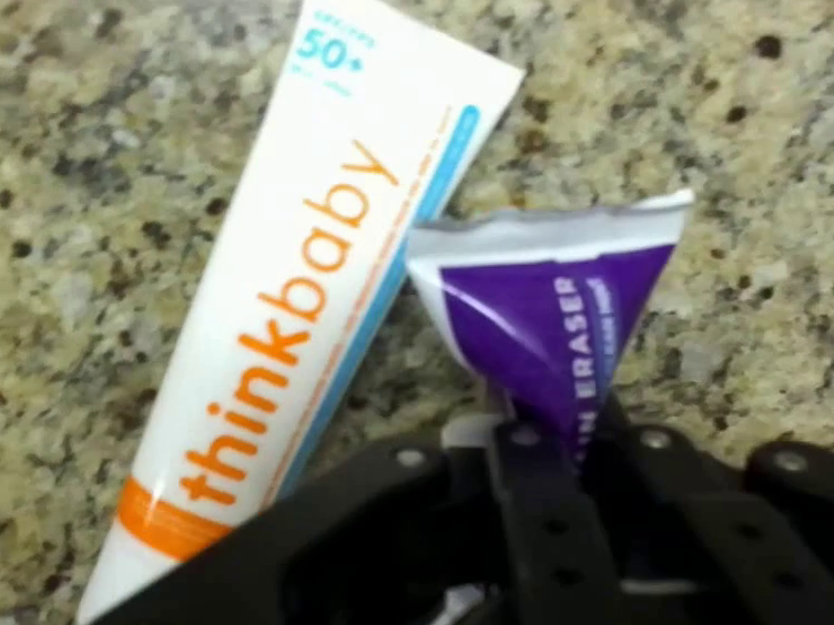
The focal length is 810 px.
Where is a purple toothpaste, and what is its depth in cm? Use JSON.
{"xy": [545, 324], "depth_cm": 13.0}
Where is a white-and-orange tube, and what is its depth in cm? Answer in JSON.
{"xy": [290, 275], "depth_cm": 17.2}
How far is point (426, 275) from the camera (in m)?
0.131
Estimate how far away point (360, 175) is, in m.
0.172
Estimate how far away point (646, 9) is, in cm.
18.8
